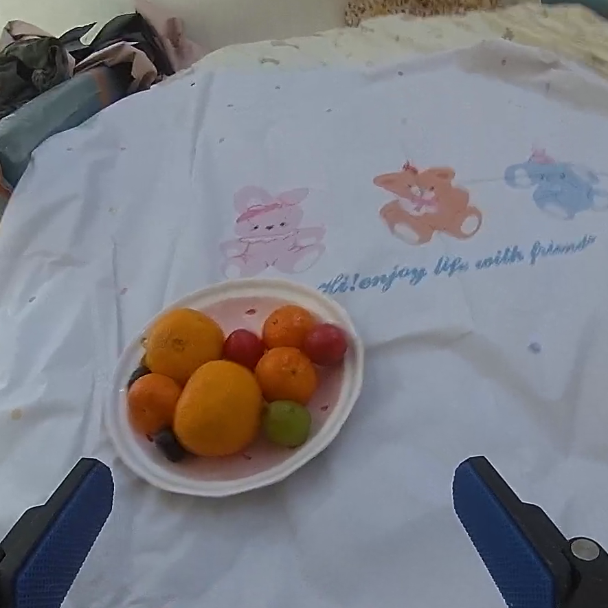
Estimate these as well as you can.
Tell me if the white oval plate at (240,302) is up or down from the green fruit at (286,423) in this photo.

up

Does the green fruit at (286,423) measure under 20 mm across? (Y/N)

N

